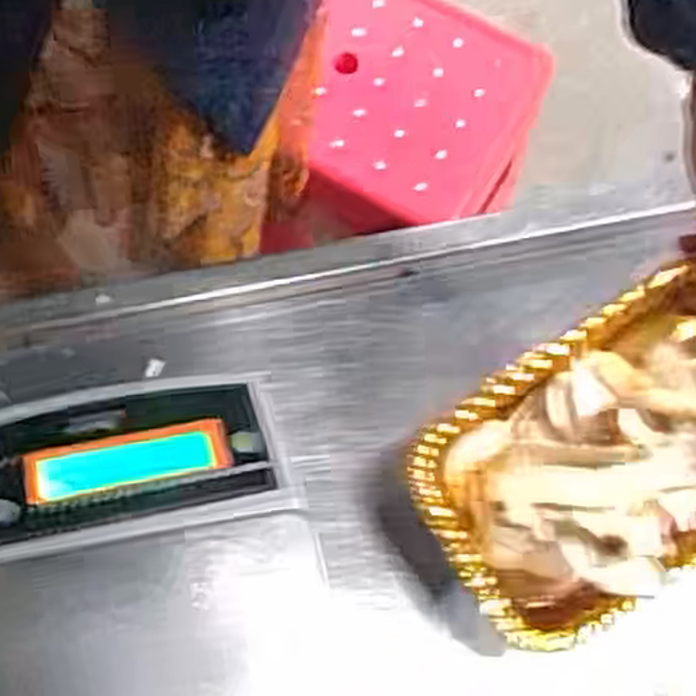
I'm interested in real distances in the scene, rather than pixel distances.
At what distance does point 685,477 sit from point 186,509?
23.6 cm

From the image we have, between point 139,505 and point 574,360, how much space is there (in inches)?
8.71

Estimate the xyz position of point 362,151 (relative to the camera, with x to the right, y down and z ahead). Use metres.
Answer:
(0.010, -0.167, 0.870)

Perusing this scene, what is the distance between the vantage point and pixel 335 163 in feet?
2.84

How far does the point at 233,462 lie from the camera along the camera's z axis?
0.49 metres

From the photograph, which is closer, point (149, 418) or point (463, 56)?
point (149, 418)

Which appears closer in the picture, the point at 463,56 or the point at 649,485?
the point at 649,485

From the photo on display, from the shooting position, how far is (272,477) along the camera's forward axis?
0.48 m

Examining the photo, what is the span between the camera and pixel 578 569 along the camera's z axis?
0.45 meters

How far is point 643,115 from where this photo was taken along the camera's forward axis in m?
1.25

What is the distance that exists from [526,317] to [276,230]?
0.33 metres

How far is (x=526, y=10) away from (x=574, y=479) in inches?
38.39

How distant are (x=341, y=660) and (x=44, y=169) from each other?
1.301ft

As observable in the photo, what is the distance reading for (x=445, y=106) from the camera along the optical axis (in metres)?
0.89

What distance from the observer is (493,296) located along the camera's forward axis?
0.60 m

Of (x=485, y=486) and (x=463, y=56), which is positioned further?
(x=463, y=56)

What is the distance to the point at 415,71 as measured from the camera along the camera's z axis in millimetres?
893

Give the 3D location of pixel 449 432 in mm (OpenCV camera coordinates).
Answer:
(47, 41, 473)

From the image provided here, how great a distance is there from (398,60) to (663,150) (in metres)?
0.47

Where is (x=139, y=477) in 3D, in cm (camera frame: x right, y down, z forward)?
(-10.3, 6.4, 47.9)

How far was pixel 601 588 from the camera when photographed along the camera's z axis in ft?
1.49
